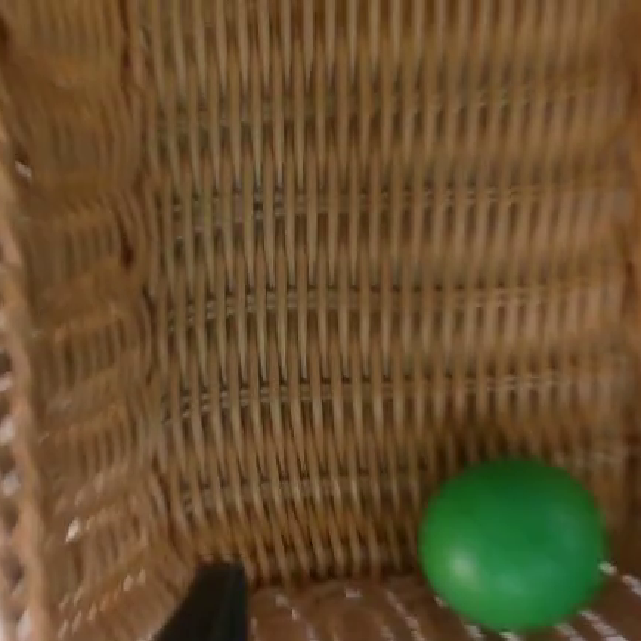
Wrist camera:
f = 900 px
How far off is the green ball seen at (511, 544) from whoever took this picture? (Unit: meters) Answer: About 0.205 meters.
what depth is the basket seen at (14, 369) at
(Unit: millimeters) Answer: Roughly 197 millimeters from the viewpoint.
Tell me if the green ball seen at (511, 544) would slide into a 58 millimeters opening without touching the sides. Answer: Yep
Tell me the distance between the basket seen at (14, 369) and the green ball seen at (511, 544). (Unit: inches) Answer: Straight line: 4.6 inches.
